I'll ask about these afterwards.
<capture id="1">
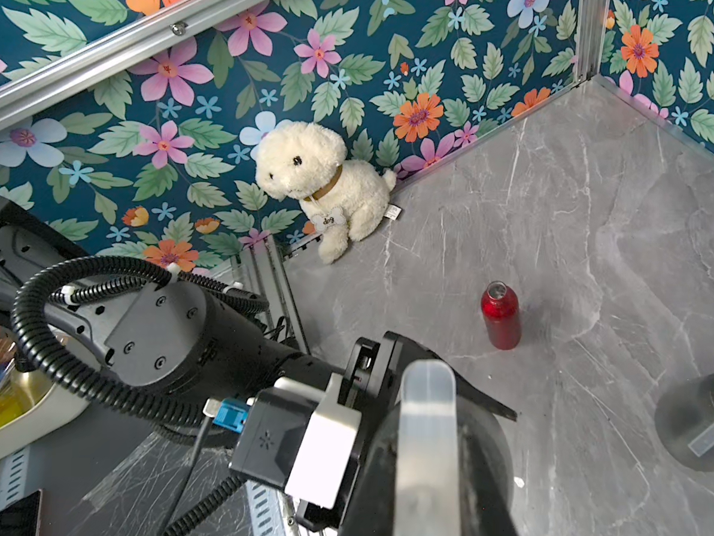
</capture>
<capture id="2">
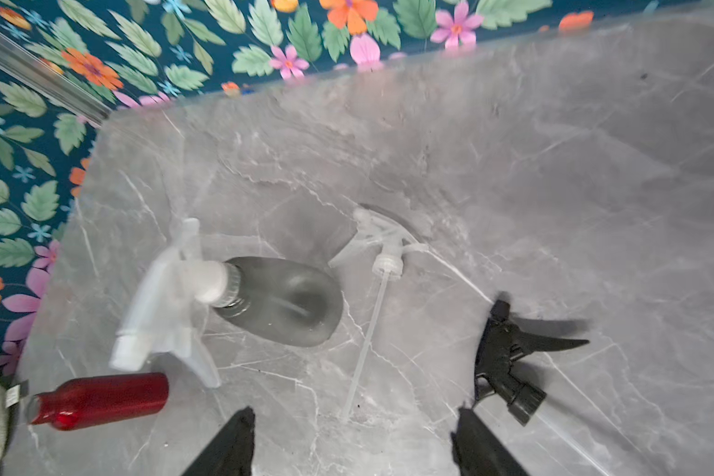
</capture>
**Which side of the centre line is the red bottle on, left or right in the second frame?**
Left

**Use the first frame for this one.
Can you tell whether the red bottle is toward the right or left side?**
Right

